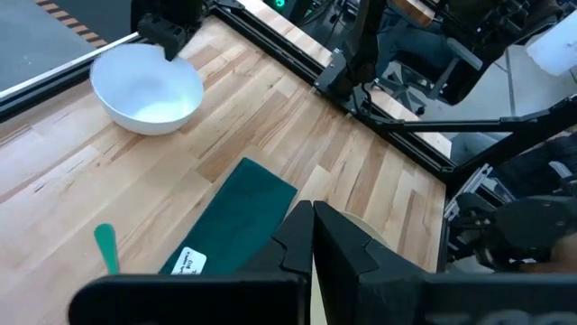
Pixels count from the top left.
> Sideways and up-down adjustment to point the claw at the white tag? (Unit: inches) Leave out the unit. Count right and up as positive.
-5.8, -8.1
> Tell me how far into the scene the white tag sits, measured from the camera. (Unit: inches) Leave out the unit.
15.4
